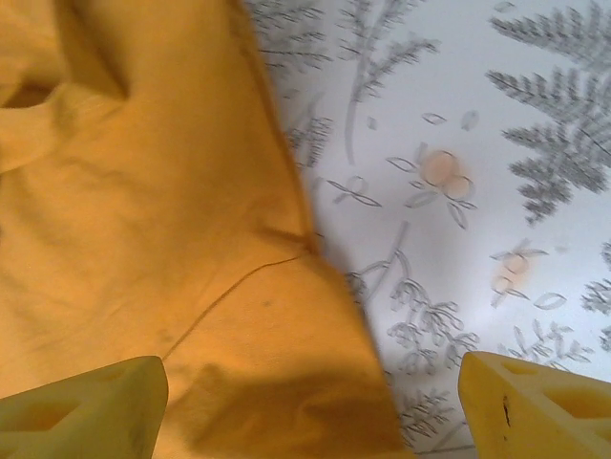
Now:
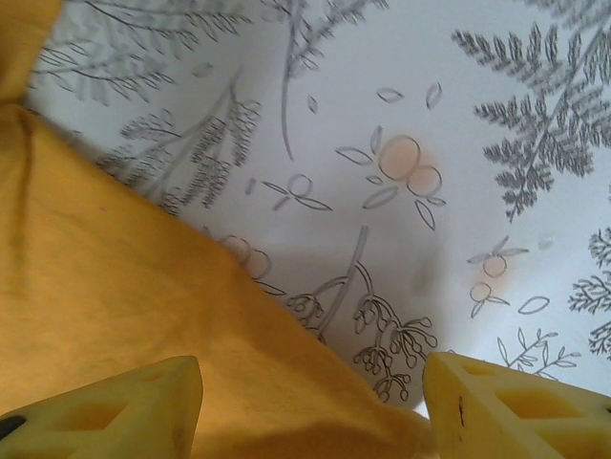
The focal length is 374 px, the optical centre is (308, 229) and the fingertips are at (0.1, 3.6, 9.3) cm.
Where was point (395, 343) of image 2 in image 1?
[425, 322]
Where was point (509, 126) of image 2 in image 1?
[532, 148]
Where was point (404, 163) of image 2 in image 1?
[442, 173]
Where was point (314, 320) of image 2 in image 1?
[358, 295]
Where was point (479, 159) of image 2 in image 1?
[505, 173]
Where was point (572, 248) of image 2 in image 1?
[585, 253]
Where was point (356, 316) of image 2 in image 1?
[393, 295]
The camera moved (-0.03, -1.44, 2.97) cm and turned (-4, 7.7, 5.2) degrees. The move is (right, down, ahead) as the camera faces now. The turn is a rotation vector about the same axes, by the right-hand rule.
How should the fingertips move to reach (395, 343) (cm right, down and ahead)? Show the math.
Match in image 1: (425, 322)
Lens distortion: small
Corrected for the turn = (425, 322) rotated by (4, -7.7, -5.2) degrees = (377, 284)
Disparity in y = 284 - 343 = -59 px
Pixels from centre = 284 - 229 = 55 px
Depth = (focal length * move down - pixels from centre * move ahead) / disparity = (374 * (-1.44) - 55 * 2.97) / (-59) = (-538.56 - 163.35) / (-59) = -701.91 / (-59) = 11.9 cm
Right of the camera = (x - centre x) * depth / focal length = (395 - 308) * 11.9 / 374 = 2.8 cm
Down from the camera = (y - centre y) * depth / focal length = (343 - 229) * 11.9 / 374 = 3.6 cm
From the fingertips = (right, down, depth) - fingertips = (2.8, 3.6, 11.9) - (0.1, 3.6, 9.3) = (2.7, 0.0, 2.6) cm
Between the fingers? no
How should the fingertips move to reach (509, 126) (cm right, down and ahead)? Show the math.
Match in image 1: (532, 148)
Lens distortion: small
Corrected for the turn = (532, 148) rotated by (4, -7.7, -5.2) degrees = (463, 110)
Disparity in x = 463 - 509 = -46 px
Pixels from centre = 463 - 308 = 155 px
Depth = (focal length * move right - pixels from centre * move ahead) / disparity = (374 * (-0.03) - 155 * 2.97) / (-46) = (-11.22 - 460.35) / (-46) = -471.57 / (-46) = 10.3 cm
Right of the camera = (x - centre x) * depth / focal length = (509 - 308) * 10.3 / 374 = 5.5 cm
Down from the camera = (y - centre y) * depth / focal length = (126 - 229) * 10.3 / 374 = -2.8 cm
From the fingertips = (right, down, depth) - fingertips = (5.5, -2.8, 10.3) - (0.1, 3.6, 9.3) = (5.4, -6.4, 1.0) cm
Between the fingers? no
